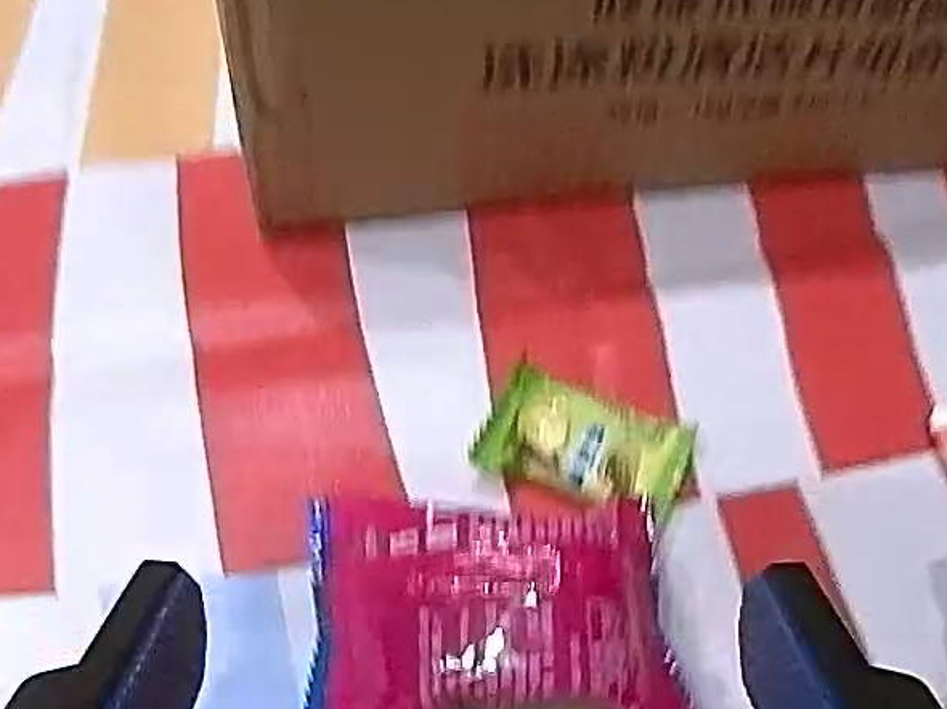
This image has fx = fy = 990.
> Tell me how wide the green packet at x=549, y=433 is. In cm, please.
For the green packet at x=549, y=433, the width is 2.1 centimeters.
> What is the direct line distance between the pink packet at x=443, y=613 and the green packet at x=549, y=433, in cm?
Between the pink packet at x=443, y=613 and the green packet at x=549, y=433, the distance is 4.8 centimeters.
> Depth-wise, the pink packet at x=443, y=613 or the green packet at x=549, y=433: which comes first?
Looking at the pink packet at x=443, y=613 and the green packet at x=549, y=433, the camera sits closer to the pink packet.
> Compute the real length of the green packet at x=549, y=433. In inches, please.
The maximum extent of the green packet at x=549, y=433 is roughly 1.7 inches.
